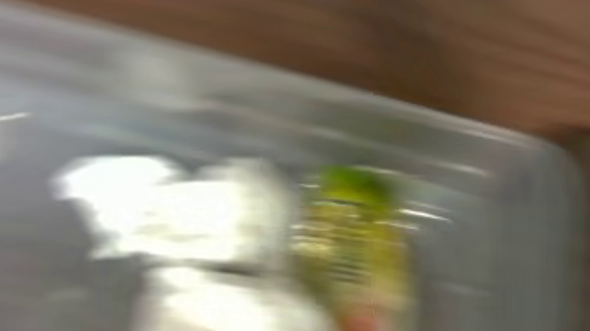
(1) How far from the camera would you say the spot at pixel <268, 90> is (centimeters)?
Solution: ~30.6 centimeters
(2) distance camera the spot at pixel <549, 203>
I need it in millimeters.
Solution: ~281 millimeters
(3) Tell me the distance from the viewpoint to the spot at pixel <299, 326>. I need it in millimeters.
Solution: ~219 millimeters
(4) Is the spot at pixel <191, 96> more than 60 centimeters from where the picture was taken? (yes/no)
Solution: No
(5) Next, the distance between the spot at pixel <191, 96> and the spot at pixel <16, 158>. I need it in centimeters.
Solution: ~8.9 centimeters
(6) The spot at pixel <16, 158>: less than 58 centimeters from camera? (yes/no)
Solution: Yes
